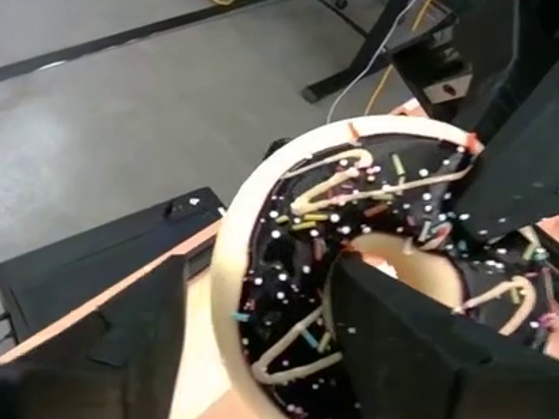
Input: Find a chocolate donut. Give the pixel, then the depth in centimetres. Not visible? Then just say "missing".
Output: (294, 265), 11.1 centimeters
